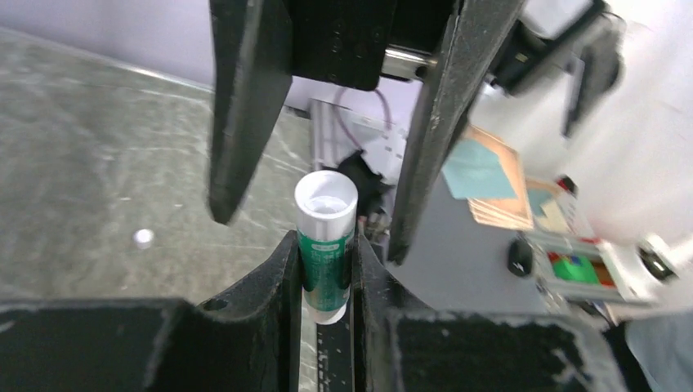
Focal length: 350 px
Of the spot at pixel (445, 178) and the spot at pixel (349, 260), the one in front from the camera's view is the spot at pixel (349, 260).
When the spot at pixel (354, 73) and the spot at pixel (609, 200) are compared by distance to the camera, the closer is the spot at pixel (354, 73).
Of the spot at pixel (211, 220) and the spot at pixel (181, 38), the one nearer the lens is the spot at pixel (211, 220).
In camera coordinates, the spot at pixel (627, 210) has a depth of 64.6 inches.
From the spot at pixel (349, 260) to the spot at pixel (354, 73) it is 3.1 inches.
